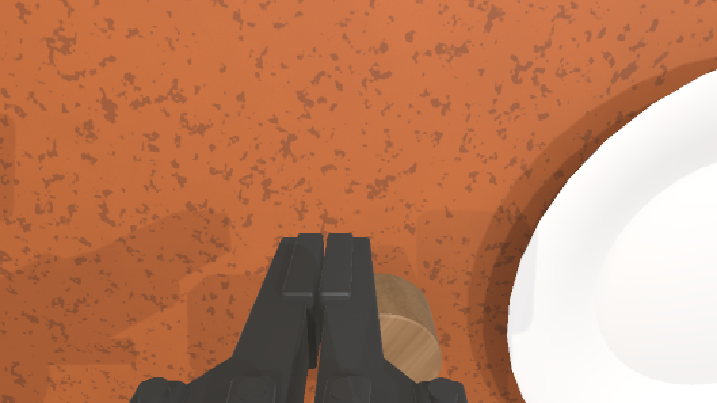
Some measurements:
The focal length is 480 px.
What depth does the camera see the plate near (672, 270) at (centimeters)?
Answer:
Roughly 22.8 centimeters.
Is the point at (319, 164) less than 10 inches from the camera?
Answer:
Yes
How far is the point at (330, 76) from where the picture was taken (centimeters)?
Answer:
Roughly 19.3 centimeters.
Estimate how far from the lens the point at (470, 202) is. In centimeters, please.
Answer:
Maybe 21.6 centimeters.
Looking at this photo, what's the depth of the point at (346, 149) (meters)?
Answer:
0.206 meters, roughly.
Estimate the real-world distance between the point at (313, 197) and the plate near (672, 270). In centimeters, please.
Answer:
Best guess: 17.4 centimeters.
